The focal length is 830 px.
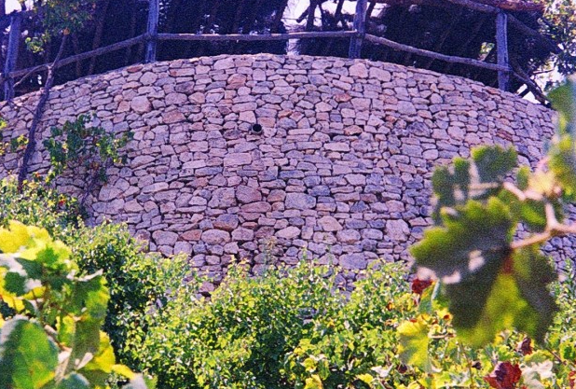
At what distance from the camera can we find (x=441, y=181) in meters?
0.56

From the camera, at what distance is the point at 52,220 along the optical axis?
25.5 feet

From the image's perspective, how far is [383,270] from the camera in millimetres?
6199

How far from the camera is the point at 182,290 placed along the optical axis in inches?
248

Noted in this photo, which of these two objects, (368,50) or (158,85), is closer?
(158,85)

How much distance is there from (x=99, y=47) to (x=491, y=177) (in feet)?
38.2

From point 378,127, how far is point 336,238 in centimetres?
157

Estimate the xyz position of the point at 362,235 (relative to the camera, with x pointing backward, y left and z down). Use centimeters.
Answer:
(-913, -80, 44)

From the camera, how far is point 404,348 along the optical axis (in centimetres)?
149

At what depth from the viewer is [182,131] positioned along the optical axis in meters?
9.64

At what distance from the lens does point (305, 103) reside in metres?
9.74

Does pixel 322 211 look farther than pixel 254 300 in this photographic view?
Yes

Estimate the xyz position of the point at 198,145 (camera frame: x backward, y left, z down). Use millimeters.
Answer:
(-9526, 1025, -569)

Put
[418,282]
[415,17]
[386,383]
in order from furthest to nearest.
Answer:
[415,17] → [386,383] → [418,282]

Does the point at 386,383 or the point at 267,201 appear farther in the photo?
the point at 267,201

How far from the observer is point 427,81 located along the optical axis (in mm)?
10357

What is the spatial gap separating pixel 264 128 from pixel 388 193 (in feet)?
5.24

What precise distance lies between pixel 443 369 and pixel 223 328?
3208mm

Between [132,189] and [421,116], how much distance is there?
355 cm

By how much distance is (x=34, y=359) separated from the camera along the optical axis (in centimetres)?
67

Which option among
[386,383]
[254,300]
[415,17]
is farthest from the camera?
[415,17]

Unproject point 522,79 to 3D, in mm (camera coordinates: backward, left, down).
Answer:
(-11968, -3324, -1632)

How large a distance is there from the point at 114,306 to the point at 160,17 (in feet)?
20.4
